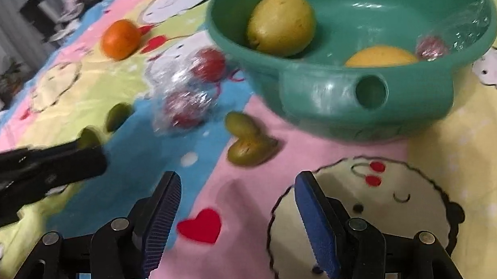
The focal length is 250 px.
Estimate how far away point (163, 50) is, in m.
0.306
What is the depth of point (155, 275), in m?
0.117
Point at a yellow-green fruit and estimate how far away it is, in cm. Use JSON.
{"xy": [281, 29], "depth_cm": 18.9}
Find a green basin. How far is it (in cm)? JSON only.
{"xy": [324, 94], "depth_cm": 8.6}
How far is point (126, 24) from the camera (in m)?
0.320
